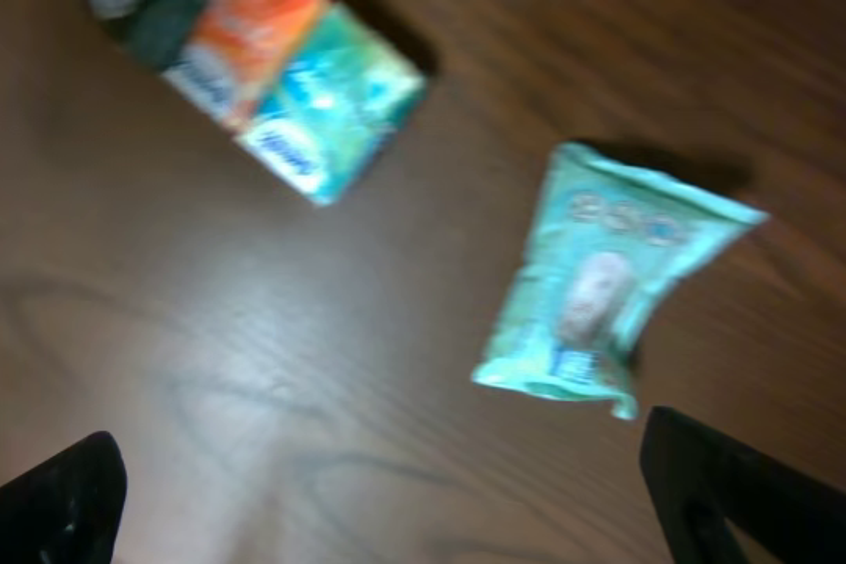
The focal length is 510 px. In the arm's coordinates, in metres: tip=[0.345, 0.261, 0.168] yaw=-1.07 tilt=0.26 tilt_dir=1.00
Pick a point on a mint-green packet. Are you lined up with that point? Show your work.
Mint-green packet: at (632, 227)
Going straight down, the gripper lands at: (412, 279)
Gap right in the image ≈ 0.094 m
Gap up in the image ≈ 0.032 m
Image right, in the arm's axes = (cos(yaw), sin(yaw)) = (cos(-1.07), sin(-1.07)) = (0.480, -0.877)
Image up, in the arm's axes = (-sin(yaw), cos(yaw)) = (0.877, 0.480)
Move = gap right × image right + gap up × image up = 0.094 × (0.480, -0.877) + 0.032 × (0.877, 0.480) = (0.073, -0.067) m
Target = tip + move = (0.345, 0.261) + (0.073, -0.067) = (0.418, 0.194) m
Length of the move = √(0.073² + (-0.067)²) = 0.099 m
Lined up (within 0.02 m)? 0.099 ≥ 0.02, so no
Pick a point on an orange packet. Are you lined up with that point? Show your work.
Orange packet: at (249, 32)
Going straight down, the gripper lands at: (412, 279)
Gap right in the image ≈ -0.070 m
Gap up in the image ≈ 0.114 m
Image right, in the arm's axes = (cos(yaw), sin(yaw)) = (cos(-1.07), sin(-1.07)) = (0.480, -0.877)
Image up, in the arm's axes = (-sin(yaw), cos(yaw)) = (0.877, 0.480)
Move = gap right × image right + gap up × image up = -0.070 × (0.480, -0.877) + 0.114 × (0.877, 0.480) = (0.066, 0.116) m
Target = tip + move = (0.345, 0.261) + (0.066, 0.116) = (0.411, 0.377) m
Length of the move = √(0.066² + 0.116²) = 0.133 m
Lined up (within 0.02 m)? 0.133 ≥ 0.02, so no
